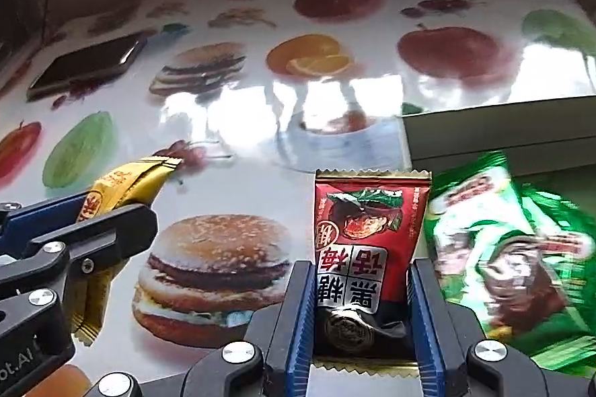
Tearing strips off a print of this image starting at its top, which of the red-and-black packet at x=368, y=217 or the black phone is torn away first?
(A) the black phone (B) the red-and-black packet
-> A
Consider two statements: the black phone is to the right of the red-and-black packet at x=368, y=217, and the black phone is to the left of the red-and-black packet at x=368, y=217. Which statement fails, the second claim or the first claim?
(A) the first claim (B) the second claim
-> A
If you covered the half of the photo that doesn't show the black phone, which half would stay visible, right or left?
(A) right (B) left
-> B
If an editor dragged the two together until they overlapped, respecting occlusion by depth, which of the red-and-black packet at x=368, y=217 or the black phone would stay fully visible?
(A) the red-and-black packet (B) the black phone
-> A
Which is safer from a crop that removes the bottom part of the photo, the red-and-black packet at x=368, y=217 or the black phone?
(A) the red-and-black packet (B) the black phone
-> B
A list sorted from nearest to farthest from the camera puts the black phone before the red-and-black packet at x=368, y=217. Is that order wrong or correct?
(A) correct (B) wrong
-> B
